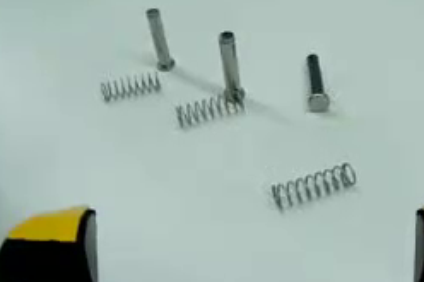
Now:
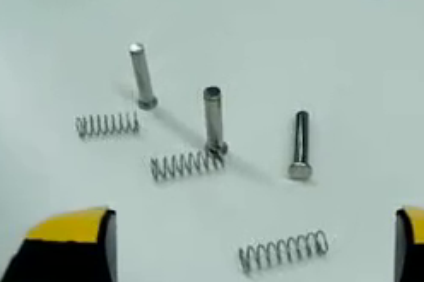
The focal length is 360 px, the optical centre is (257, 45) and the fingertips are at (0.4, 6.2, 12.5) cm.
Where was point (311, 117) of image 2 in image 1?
[321, 60]
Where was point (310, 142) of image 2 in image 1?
[324, 81]
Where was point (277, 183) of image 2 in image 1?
[298, 119]
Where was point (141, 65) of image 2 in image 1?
[157, 27]
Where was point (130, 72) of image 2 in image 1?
[147, 36]
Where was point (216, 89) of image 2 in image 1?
[230, 34]
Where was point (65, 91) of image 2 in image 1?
[84, 65]
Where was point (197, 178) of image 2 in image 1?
[220, 121]
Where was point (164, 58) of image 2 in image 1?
[176, 26]
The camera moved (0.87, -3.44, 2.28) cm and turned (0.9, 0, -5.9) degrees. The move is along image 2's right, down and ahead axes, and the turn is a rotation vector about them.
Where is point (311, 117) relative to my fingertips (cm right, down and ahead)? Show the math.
In image 1: (321, 60)
Lens distortion: small
Corrected for the turn = (321, 60) rotated by (-0.9, 0, 5.9) degrees = (319, 72)
Shift in y = 72 - 117 = -45 px
Pixels from centre = 72 - 45 = 27 px
Depth = (focal length × move down - pixels from centre × move ahead) / shift = (360 × (-3.44) - 27 × 2.28) / (-45) = (-1238.4 - 61.56) / (-45) = -1299.96 / (-45) = 28.9 cm
Right of the camera ≈ 4.4 cm
Down from the camera ≈ 6.0 cm
Offset = (right, down, depth) - fingertips = (4.4, 6.0, 28.9) - (0.4, 6.2, 12.5) = (4.0, -0.2, 16.4) cm
Is that point where the fingertips would close? no
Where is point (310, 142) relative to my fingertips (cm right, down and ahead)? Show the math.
In image 1: (324, 81)
Lens distortion: small
Corrected for the turn = (324, 81) rotated by (-0.9, 0, 5.9) degrees = (320, 93)
Shift in y = 93 - 142 = -49 px
Pixels from centre = 93 - 45 = 48 px
Depth = (focal length × move down - pixels from centre × move ahead) / shift = (360 × (-3.44) - 48 × 2.28) / (-49) = (-1238.4 - 109.44) / (-49) = -1347.84 / (-49) = 27.5 cm
Right of the camera ≈ 4.2 cm
Down from the camera ≈ 7.7 cm
Offset = (right, down, depth) - fingertips = (4.2, 7.7, 27.5) - (0.4, 6.2, 12.5) = (3.8, 1.5, 15.0) cm
Is that point where the fingertips would close? no
